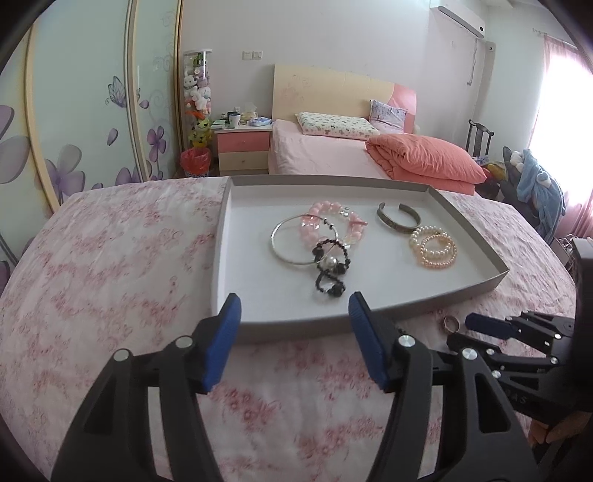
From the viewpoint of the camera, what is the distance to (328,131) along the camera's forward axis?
158.0 cm

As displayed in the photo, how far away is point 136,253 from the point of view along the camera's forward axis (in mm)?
207

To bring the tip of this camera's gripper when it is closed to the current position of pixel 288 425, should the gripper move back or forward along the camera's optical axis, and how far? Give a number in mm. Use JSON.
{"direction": "back", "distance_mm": 20}

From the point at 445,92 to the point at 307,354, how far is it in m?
3.038

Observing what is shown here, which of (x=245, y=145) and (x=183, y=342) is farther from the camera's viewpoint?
(x=245, y=145)

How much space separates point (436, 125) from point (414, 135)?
1478 mm

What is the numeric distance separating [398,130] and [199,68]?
1.875 meters

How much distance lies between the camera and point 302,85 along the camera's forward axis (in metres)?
1.673

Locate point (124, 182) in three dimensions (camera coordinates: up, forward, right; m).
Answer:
(0.345, 1.009, -0.986)

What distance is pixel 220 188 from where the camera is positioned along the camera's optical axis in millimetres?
323

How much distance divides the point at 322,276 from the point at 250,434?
0.473 ft

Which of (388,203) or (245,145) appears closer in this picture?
(388,203)

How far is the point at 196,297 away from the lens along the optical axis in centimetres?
17.9

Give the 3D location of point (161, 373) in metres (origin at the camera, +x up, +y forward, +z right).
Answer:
(-0.042, 0.055, -0.043)

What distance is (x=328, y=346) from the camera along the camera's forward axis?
15.8 centimetres

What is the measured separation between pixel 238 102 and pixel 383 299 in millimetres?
2135

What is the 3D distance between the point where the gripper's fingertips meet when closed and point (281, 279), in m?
0.074

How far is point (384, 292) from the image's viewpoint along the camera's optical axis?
19.9 centimetres

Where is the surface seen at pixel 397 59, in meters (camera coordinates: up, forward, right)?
(1.844, 1.575, 1.036)

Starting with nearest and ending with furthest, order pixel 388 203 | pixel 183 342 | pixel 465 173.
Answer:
1. pixel 183 342
2. pixel 388 203
3. pixel 465 173

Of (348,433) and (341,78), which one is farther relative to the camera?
(341,78)

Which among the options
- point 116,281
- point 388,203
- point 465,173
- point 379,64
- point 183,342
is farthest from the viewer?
point 379,64

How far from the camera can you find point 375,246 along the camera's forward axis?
0.247 m

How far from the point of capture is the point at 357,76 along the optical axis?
5.442 ft

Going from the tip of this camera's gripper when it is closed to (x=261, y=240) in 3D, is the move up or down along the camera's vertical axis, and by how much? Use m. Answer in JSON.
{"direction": "up", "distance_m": 0.037}

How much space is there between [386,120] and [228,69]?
1.524 metres

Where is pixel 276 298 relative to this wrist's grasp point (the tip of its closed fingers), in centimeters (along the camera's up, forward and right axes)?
(-1.2, 5.6, -1.6)
